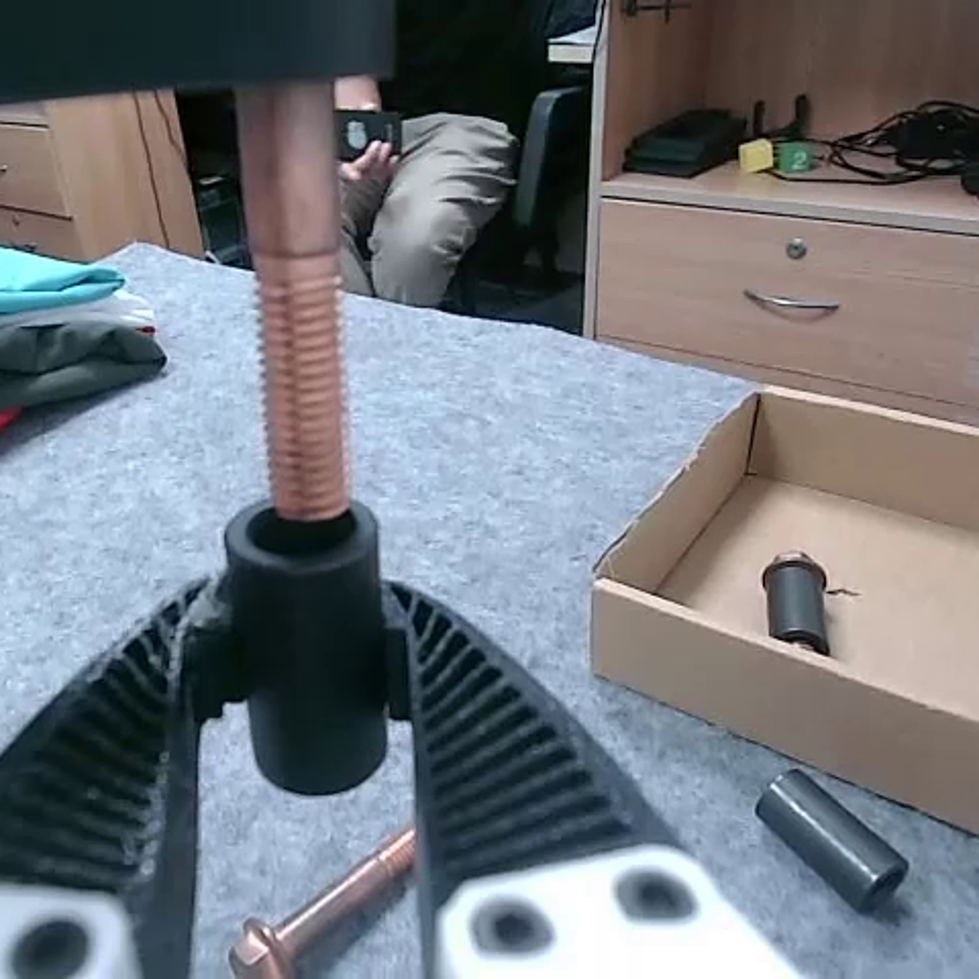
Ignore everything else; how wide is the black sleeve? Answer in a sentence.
The span of the black sleeve from edge to edge is 0.020 metres.
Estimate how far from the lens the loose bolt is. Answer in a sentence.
Measured from the camera, the loose bolt is 0.241 metres away.
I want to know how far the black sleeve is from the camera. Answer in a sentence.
The black sleeve is at a depth of 0.120 metres.
